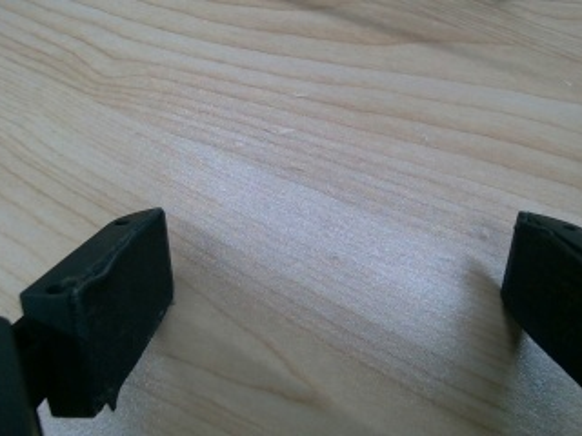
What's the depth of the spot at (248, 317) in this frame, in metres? Roughly 0.099 meters from the viewpoint.
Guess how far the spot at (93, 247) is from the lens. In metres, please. About 0.073 meters from the camera.
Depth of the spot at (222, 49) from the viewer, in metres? About 0.140 meters.
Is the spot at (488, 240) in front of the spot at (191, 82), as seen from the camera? Yes.
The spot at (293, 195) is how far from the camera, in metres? Estimated at 0.113 meters.
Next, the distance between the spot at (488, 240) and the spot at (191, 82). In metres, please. Looks like 0.105 meters.
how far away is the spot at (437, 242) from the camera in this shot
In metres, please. Depth: 0.106 meters.
